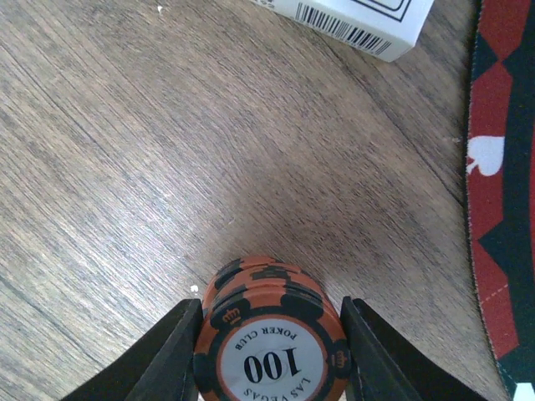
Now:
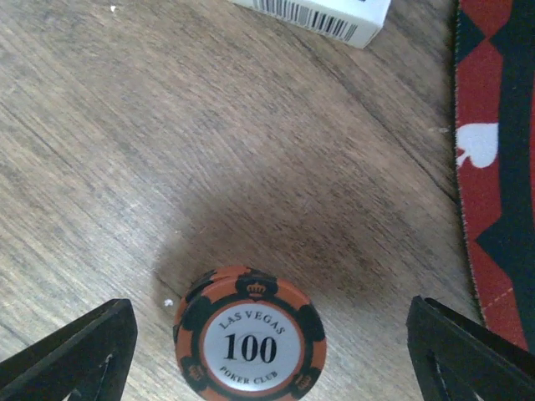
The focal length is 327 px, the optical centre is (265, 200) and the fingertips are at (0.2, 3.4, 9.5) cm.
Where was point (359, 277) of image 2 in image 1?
[373, 270]
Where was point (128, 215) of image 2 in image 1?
[160, 204]
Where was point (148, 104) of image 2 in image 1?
[187, 100]
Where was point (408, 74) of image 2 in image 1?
[428, 88]
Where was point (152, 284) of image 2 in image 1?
[179, 270]
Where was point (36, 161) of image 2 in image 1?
[74, 149]
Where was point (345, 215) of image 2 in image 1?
[363, 213]
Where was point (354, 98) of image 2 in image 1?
[378, 107]
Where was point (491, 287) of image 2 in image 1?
[489, 283]
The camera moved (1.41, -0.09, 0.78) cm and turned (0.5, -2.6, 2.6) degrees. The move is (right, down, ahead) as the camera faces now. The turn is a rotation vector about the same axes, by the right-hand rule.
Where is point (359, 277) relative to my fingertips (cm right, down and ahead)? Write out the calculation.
Match in image 1: (373, 270)
Lens distortion: small
With the camera's turn undone = (373, 270) rotated by (-0.5, 2.6, -2.6) degrees = (393, 269)
Disparity in x = 393 - 359 = 34 px
Pixels from centre = 393 - 265 = 128 px
Depth = (focal length × move right - pixels from centre × move ahead) / disparity = (327 × 1.41 - 128 × 0.78) / 34 = (461.07 - 99.84) / 34 = 361.23 / 34 = 10.6 cm
Right of the camera = (x - centre x) × depth / focal length = (359 - 265) × 10.6 / 327 = 3.0 cm
Down from the camera = (y - centre y) × depth / focal length = (277 - 200) × 10.6 / 327 = 2.5 cm
Offset = (right, down, depth) - fingertips = (3.0, 2.5, 10.6) - (0.2, 3.4, 9.5) = (2.8, -0.9, 1.1) cm
Between the fingers? maybe
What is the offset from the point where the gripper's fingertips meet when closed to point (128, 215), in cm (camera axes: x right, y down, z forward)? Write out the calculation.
Match in image 1: (160, 204)
Lens distortion: small
With the camera's turn undone = (160, 204) rotated by (-0.5, 2.6, -2.6) degrees = (176, 211)
Disparity in x = 176 - 128 = 48 px
Pixels from centre = 176 - 265 = -89 px
Depth = (focal length × move right - pixels from centre × move ahead) / disparity = (327 × 1.41 - (-89) × 0.78) / 48 = (461.07 - (-69.42)) / 48 = 530.49 / 48 = 11.1 cm
Right of the camera = (x - centre x) × depth / focal length = (128 - 265) × 11.1 / 327 = -4.7 cm
Down from the camera = (y - centre y) × depth / focal length = (215 - 200) × 11.1 / 327 = 0.5 cm
Offset = (right, down, depth) - fingertips = (-4.7, 0.5, 11.1) - (0.2, 3.4, 9.5) = (-4.9, -2.9, 1.6) cm
Between the fingers? no
